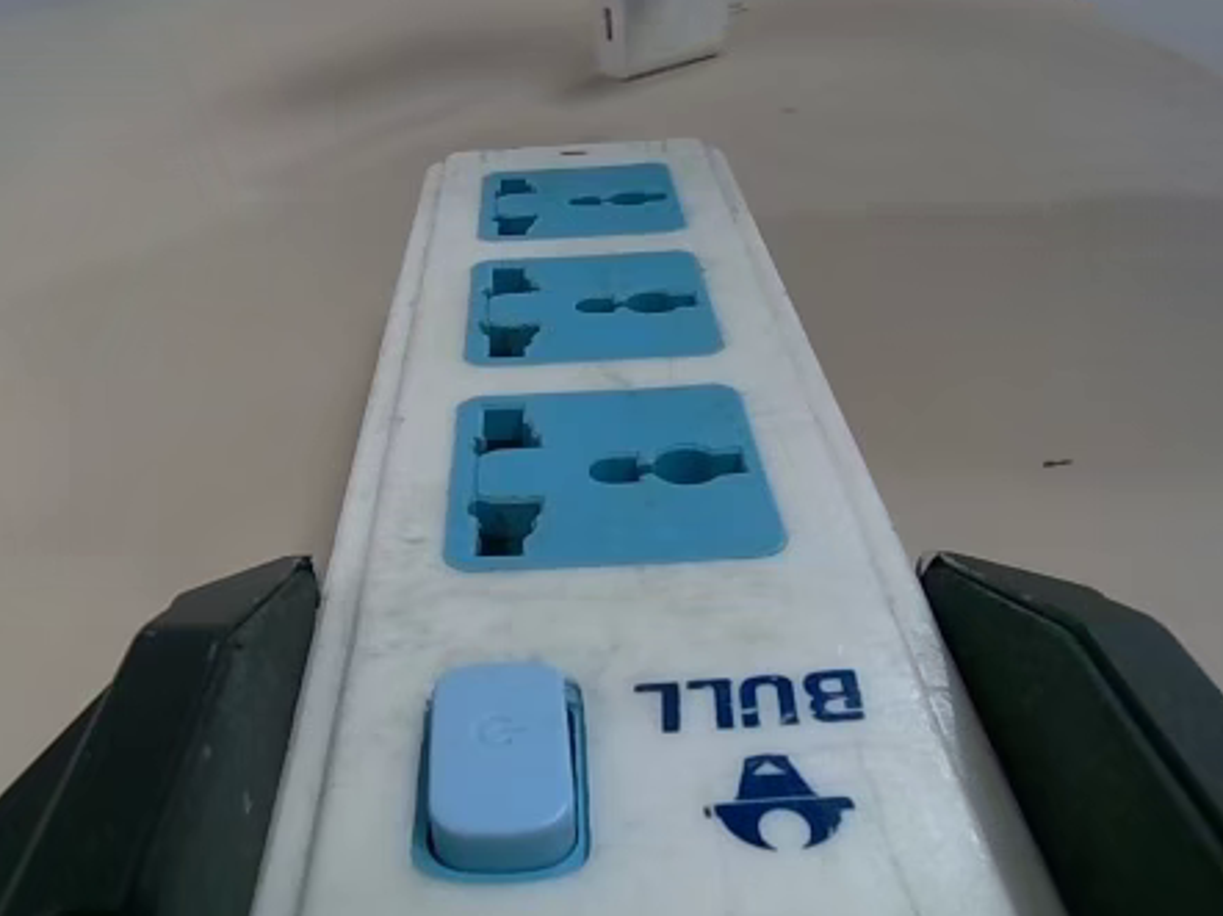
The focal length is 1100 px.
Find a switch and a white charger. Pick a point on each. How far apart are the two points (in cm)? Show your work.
Switch: pixel (502, 795), depth ≈ 7.6 cm
White charger: pixel (662, 20), depth ≈ 36.0 cm
Difference in the image plane ≈ 19.0 cm
Depth difference = 36.0 − 7.6 = 28.4 cm
Straight-line distance = √(difference in the image plane² + depth difference²) = √(19.0² + 28.4²) = 34.2 cm
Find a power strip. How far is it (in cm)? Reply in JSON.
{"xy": [651, 856], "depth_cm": 7.6}
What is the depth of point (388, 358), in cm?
15.0
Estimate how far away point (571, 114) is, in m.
0.344
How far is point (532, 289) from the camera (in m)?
0.165
